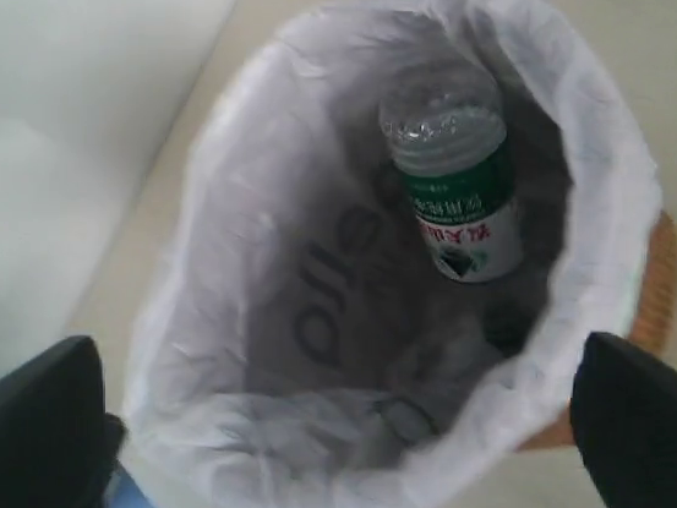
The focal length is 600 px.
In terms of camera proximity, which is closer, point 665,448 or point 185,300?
point 665,448

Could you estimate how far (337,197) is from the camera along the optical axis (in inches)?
16.31

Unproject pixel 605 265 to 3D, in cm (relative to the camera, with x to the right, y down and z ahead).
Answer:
(8.4, 0.3, 19.3)

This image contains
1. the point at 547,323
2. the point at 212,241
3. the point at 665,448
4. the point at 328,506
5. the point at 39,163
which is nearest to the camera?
the point at 665,448

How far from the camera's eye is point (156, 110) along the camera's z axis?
74.6 centimetres

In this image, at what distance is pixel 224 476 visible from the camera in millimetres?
275

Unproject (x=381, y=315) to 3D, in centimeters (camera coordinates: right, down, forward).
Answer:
(3.1, 4.4, 43.7)

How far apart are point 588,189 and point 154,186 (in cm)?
64.7

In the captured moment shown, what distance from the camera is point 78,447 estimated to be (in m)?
0.112

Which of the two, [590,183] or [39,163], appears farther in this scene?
[39,163]

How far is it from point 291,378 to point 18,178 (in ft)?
1.515

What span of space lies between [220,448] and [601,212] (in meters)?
0.195

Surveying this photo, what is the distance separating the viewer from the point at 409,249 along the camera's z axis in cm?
44.3

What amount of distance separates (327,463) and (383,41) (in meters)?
0.212

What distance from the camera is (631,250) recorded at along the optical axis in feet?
0.655

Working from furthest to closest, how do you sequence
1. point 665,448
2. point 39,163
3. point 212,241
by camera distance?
point 39,163 → point 212,241 → point 665,448

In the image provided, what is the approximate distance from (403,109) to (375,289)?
142 mm

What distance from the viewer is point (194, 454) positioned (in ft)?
0.935

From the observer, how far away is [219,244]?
363 millimetres

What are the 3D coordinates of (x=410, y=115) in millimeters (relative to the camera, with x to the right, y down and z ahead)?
(42, -80, 343)

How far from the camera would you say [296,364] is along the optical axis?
1.224 feet

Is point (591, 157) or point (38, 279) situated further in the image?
point (38, 279)

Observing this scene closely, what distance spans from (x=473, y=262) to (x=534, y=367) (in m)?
0.168
